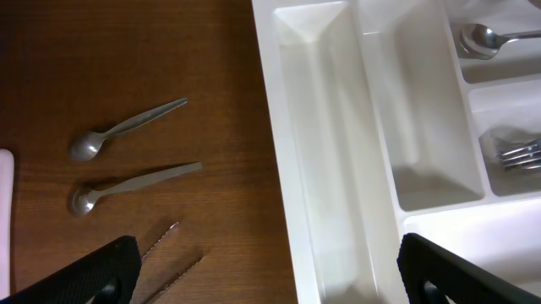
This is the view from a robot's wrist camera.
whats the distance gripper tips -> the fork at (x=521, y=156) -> 312 mm
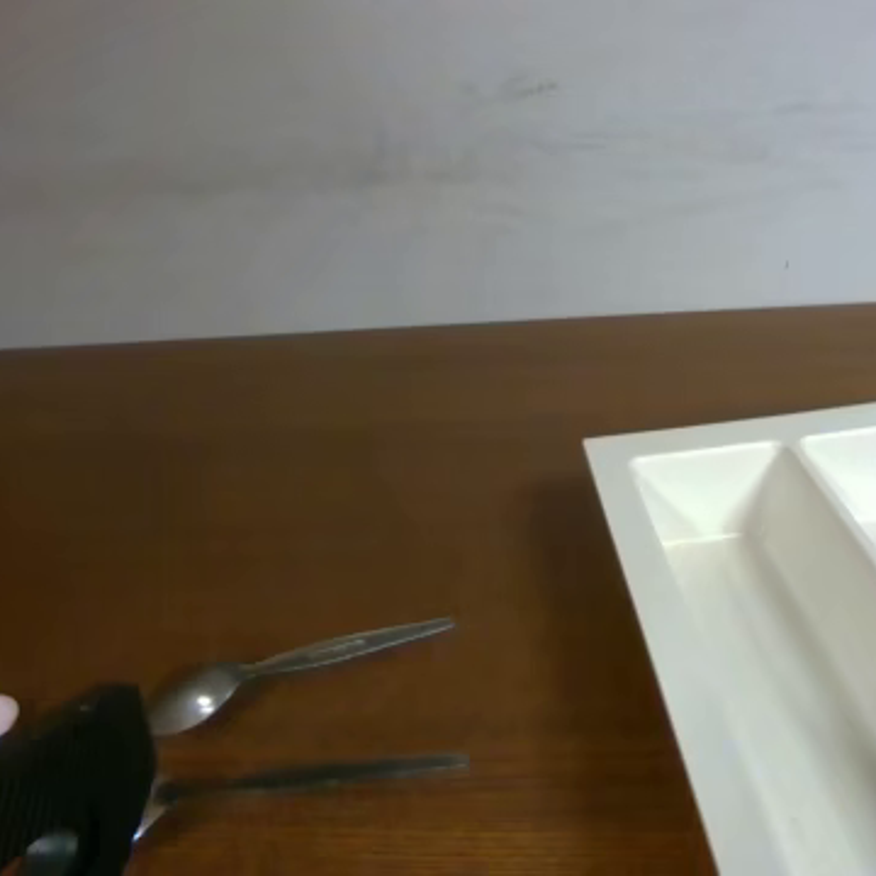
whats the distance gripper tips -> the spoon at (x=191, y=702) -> 262 mm
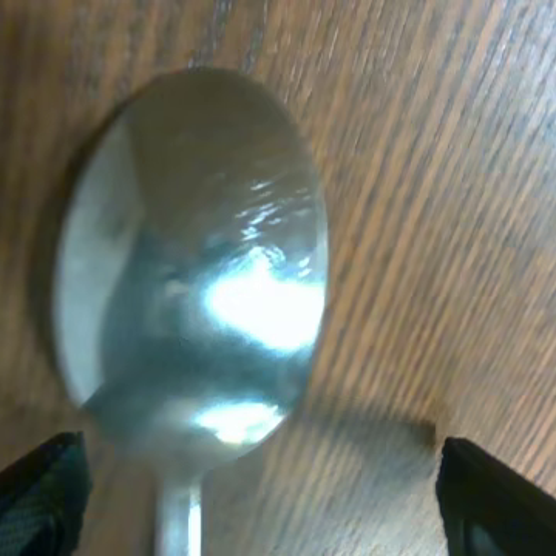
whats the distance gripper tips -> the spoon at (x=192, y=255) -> 42 mm
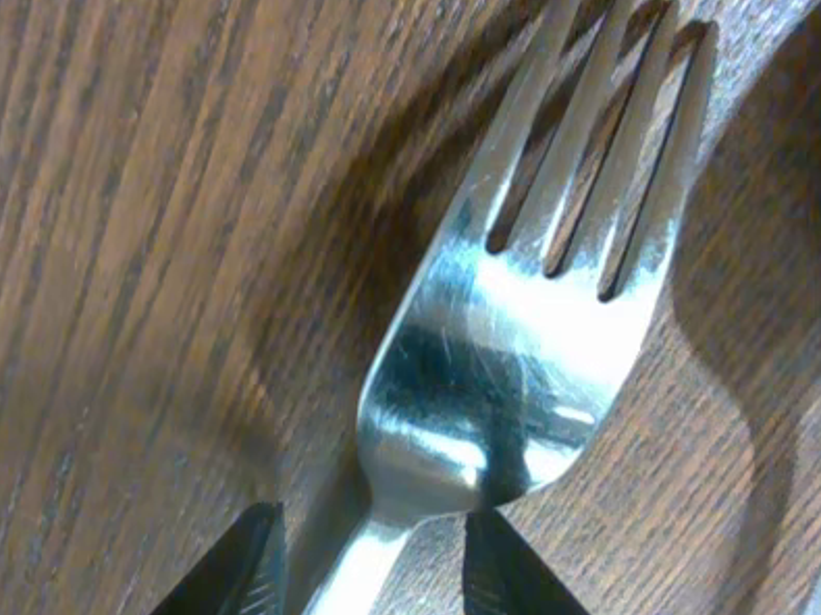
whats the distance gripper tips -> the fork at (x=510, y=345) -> 35 mm
